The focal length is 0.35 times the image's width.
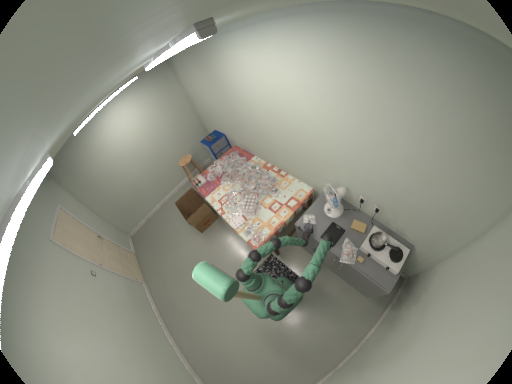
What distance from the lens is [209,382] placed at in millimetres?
1500

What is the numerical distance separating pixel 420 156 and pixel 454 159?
24.0cm

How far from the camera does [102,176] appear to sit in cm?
261.2

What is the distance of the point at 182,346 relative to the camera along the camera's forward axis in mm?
1929

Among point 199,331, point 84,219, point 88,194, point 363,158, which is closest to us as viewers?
point 363,158

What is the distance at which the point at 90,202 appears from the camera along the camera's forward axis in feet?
8.501

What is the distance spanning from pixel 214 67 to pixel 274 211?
6.113 feet

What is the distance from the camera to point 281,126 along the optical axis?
1.760 meters

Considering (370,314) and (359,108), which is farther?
(370,314)

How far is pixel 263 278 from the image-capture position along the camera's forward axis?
1.396 meters

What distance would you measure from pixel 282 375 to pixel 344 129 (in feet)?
9.237

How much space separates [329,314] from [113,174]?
4.281 m

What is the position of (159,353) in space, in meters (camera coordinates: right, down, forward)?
(-1.334, 2.233, 1.532)

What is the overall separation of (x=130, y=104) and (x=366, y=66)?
134.90 inches

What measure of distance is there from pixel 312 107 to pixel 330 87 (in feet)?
0.896

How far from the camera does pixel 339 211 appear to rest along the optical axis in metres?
1.720

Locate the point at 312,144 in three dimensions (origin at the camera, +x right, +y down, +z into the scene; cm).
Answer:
(52.8, -44.4, 159.8)

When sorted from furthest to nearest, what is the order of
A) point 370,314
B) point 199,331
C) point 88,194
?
point 88,194 > point 199,331 > point 370,314

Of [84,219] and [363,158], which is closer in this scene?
[363,158]

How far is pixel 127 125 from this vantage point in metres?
2.566

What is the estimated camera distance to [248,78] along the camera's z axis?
60.06 inches

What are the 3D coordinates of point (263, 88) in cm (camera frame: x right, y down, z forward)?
(7.0, -96.3, 149.8)

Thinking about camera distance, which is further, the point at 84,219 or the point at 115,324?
the point at 84,219
